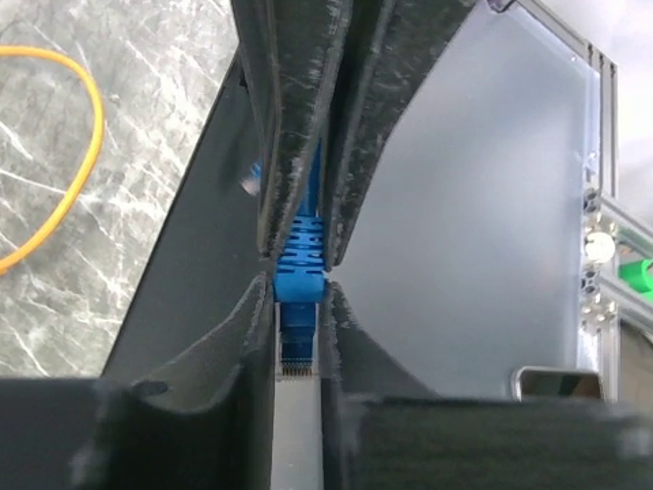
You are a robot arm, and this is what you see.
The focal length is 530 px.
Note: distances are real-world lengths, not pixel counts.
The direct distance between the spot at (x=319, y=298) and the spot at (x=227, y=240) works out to 32.0cm.
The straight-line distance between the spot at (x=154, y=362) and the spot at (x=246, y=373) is 33.4cm.
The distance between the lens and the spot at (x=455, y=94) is 64.3cm.
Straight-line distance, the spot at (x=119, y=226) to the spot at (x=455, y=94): 43.1cm.
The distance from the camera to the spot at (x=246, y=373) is 8.3cm.
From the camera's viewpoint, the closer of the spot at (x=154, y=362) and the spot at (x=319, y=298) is the spot at (x=319, y=298).
